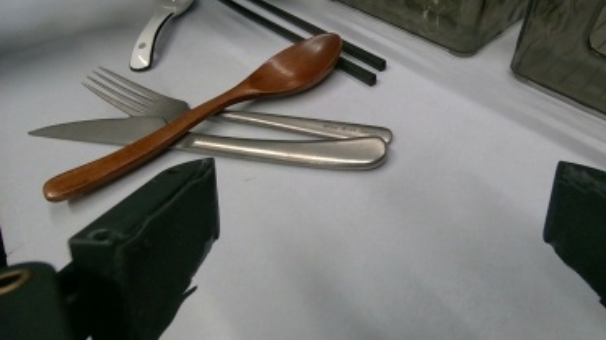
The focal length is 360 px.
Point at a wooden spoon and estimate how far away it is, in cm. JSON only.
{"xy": [300, 65], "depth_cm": 21.6}
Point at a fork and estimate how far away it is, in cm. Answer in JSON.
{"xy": [140, 101], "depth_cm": 23.2}
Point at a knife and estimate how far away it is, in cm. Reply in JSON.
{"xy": [351, 153], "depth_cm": 17.9}
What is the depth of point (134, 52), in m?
0.27
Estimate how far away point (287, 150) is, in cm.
18.6
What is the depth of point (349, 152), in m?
0.18
